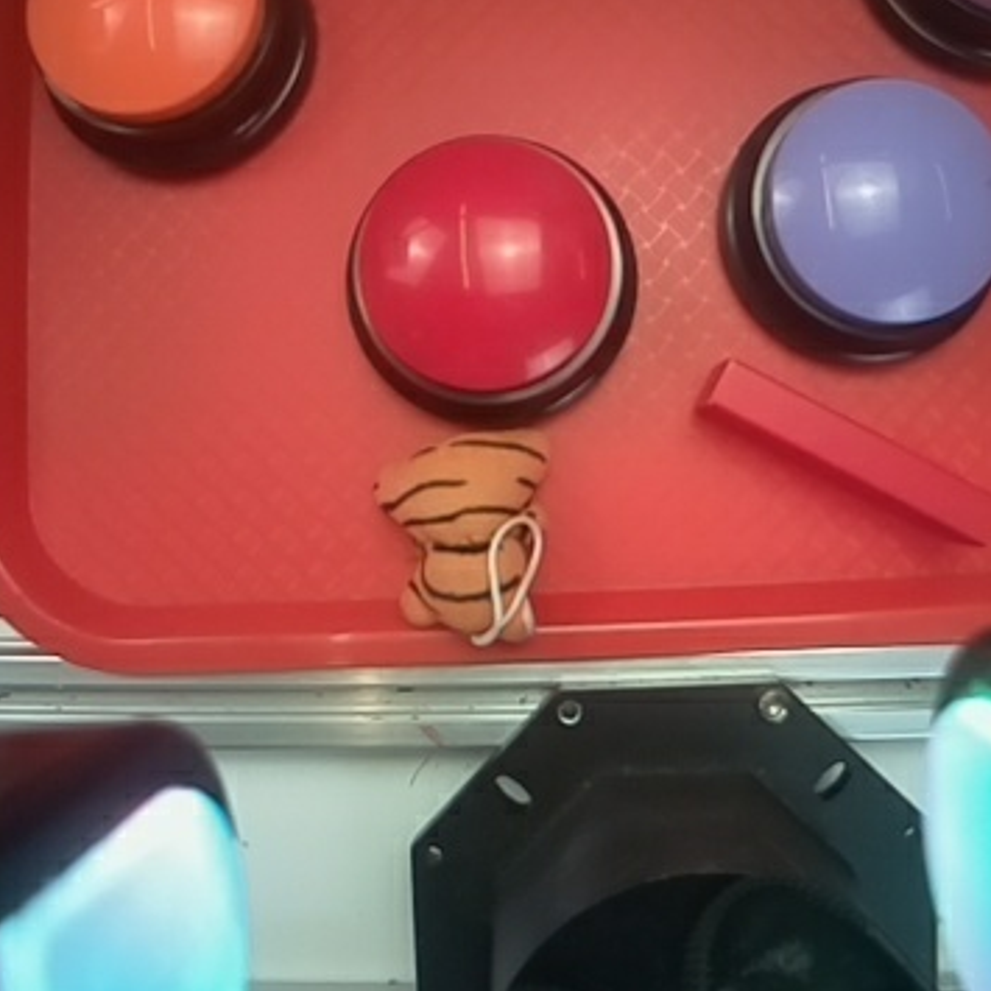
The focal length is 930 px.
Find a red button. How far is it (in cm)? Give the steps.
Pixel: (492, 272)
Edges: (350, 273), (623, 273)
Apparent span = 623 - 350 = 273 px
Actual span: about 7.7 cm
Distance = focal length * actual span / apparent span = 930 * 7.7 / 273 = 26.2 cm
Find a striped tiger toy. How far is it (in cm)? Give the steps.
Pixel: (470, 528)
Edges: (463, 436), (463, 637)
Apparent span = 637 - 436 = 201 px
Actual span: about 5.6 cm
Distance = focal length * actual span / apparent span = 930 * 5.6 / 201 = 25.9 cm
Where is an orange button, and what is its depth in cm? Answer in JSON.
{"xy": [152, 15], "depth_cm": 25.6}
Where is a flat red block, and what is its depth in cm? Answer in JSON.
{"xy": [850, 448], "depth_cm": 26.4}
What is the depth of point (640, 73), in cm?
29.3
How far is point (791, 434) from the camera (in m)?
0.264
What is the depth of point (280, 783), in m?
0.291
